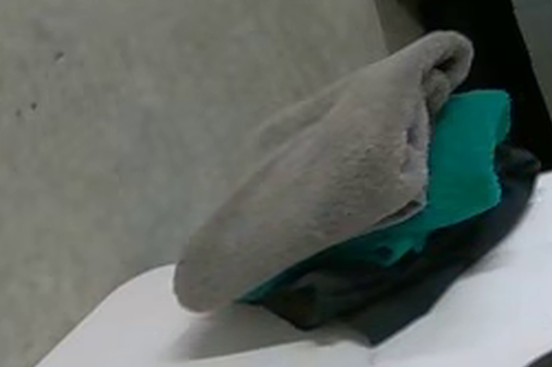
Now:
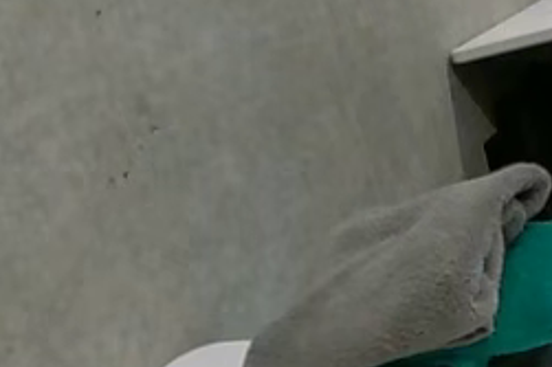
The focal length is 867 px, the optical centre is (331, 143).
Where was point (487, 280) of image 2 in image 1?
[412, 150]
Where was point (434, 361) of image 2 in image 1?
[369, 244]
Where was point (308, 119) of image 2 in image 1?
[226, 33]
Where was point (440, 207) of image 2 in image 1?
[358, 86]
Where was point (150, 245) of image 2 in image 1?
[70, 176]
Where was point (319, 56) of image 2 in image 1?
out of view
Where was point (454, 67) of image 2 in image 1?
out of view
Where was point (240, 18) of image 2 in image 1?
out of view
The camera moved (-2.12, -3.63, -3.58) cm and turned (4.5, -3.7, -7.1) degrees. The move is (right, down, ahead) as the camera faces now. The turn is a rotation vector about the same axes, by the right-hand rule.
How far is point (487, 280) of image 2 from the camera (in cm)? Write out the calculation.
Match in image 1: (412, 150)
Lens distortion: small
With the camera's turn undone = (412, 150) rotated by (-4.5, 3.7, 7.1) degrees = (463, 232)
Parallax in y = 232 - 280 = -48 px
Pixels from centre = 232 - 143 = 89 px
Depth = (focal length * move down - pixels from centre * move ahead) / parallax = (867 * (-3.63) - 89 * (-3.58)) / (-48) = (-3147.21 - (-318.62)) / (-48) = -2828.59 / (-48) = 58.9 cm
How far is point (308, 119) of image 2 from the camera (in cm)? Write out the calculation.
Match in image 1: (226, 33)
Lens distortion: small
With the camera's turn undone = (226, 33) rotated by (-4.5, 3.7, 7.1) degrees = (293, 93)
Parallax in y = 93 - 119 = -26 px
Pixels from centre = 93 - 143 = -50 px
Depth = (focal length * move down - pixels from centre * move ahead) / parallax = (867 * (-3.63) - (-50) * (-3.58)) / (-26) = (-3147.21 - 179) / (-26) = -3326.21 / (-26) = 127.9 cm
